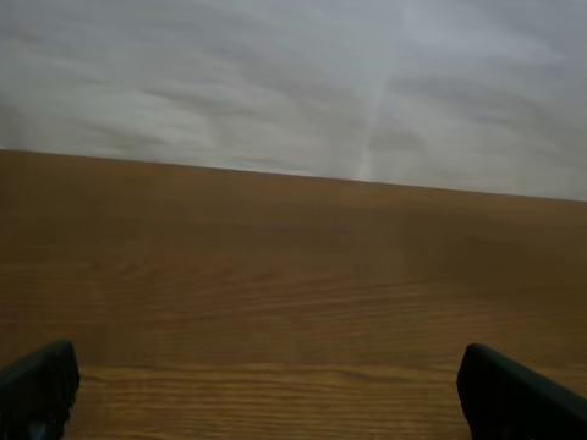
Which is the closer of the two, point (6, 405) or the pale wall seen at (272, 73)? It looks like point (6, 405) is nearer.
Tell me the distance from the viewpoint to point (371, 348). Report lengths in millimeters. Roughly 351 millimeters from the viewpoint.
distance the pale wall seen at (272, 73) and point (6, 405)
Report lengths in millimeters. Roughly 574 millimeters in a straight line.
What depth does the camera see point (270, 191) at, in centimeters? 60.1 centimeters, roughly.
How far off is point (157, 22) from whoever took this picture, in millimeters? Maybe 526 millimeters.
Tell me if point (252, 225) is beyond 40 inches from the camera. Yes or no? no
